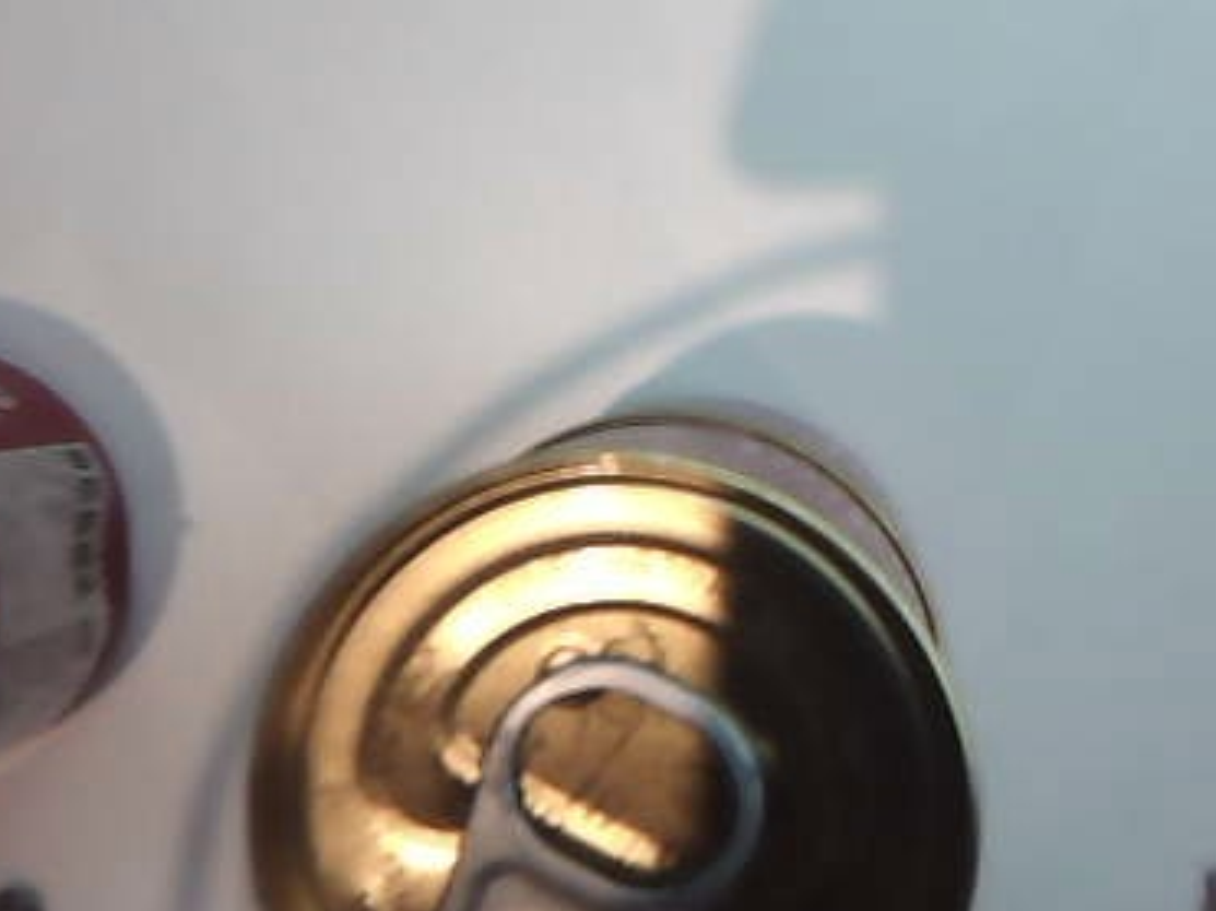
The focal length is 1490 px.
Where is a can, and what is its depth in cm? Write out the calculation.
Location: (617, 804)
Edge pixels: (254, 755), (965, 755)
Size in the image = 965 - 254 = 711 px
Physical size ~ 5.4 cm
Distance from the camera = focal length * physical size / size in the image = 1490 * 5.4 / 711 = 11.3 cm
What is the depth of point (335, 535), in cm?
18.5
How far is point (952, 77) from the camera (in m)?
0.179
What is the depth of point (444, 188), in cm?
18.3
